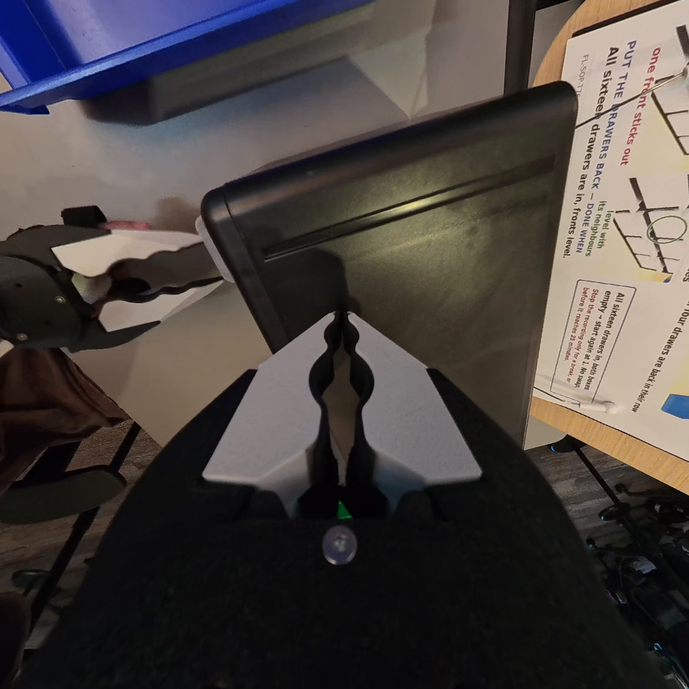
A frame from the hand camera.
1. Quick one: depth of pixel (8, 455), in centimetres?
43 centimetres.
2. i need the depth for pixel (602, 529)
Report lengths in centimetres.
267 centimetres.
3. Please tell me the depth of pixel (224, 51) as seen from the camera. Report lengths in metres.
0.24 metres.
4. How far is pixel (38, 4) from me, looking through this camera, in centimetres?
22 centimetres.
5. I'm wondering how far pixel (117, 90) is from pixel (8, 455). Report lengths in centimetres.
52 centimetres.
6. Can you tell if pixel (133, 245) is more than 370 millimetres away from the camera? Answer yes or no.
No.
